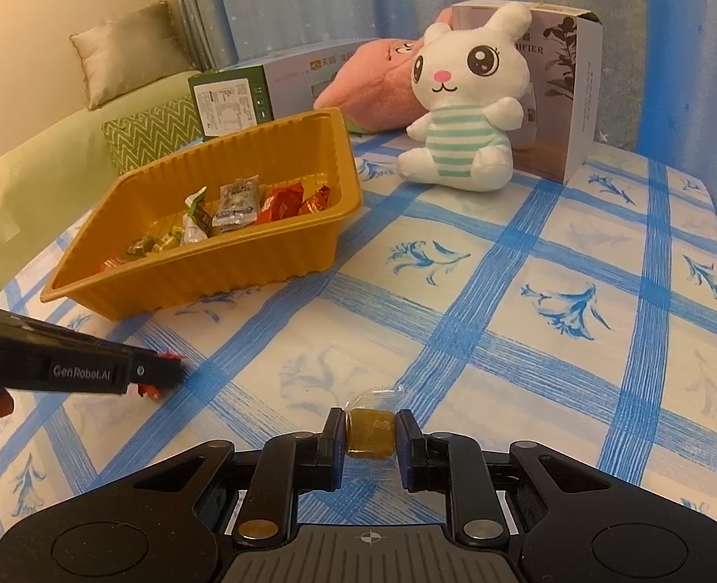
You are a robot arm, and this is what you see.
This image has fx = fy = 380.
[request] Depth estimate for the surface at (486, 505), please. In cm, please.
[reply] 6.0 cm
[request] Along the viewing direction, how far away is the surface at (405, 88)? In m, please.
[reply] 0.426 m
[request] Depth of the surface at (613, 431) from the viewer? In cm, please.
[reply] 16.2 cm
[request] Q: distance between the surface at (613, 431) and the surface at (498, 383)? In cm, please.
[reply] 7.2 cm
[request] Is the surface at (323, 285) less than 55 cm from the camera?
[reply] yes
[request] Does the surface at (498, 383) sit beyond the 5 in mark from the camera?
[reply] yes
